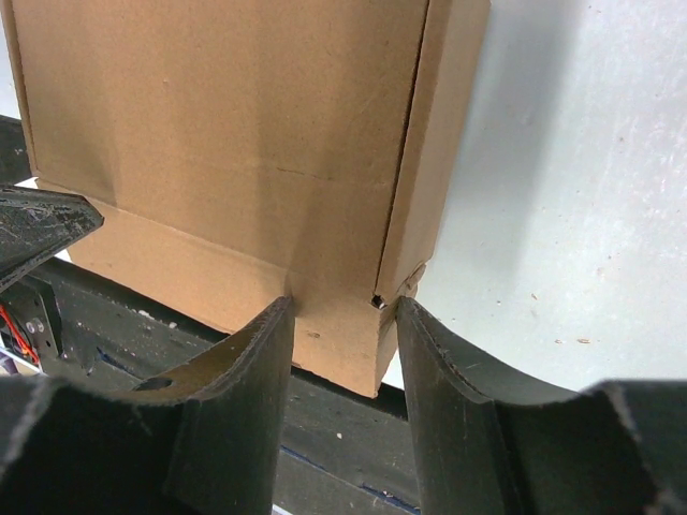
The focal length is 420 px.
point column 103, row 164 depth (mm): 174
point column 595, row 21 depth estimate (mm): 127
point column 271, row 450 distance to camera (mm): 104
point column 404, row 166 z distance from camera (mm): 116
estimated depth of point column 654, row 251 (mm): 140
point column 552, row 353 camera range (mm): 169
